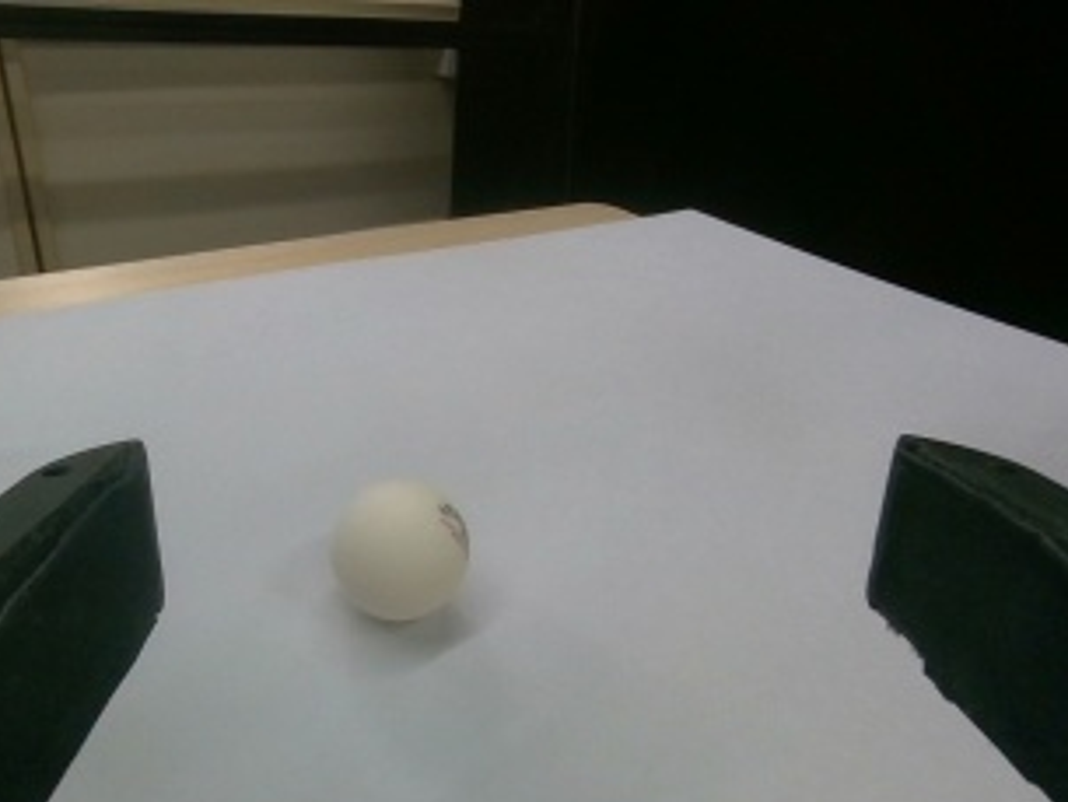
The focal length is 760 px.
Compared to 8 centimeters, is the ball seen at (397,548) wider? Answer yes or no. No
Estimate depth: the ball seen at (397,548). Estimated at 8.0 inches.
